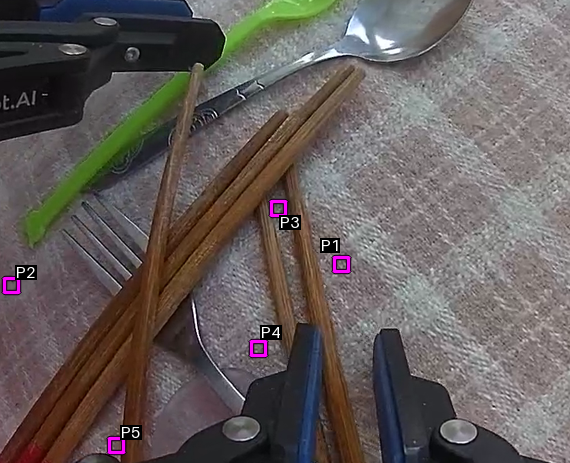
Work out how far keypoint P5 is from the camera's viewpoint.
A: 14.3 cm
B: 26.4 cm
A
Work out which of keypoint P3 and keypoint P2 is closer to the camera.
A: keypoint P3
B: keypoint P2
A
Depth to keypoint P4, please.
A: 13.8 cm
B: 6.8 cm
A
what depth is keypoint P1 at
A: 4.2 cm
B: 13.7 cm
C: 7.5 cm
B
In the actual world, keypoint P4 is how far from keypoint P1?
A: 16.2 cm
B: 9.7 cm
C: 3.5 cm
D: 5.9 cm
C
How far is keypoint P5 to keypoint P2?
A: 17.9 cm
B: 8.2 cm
B
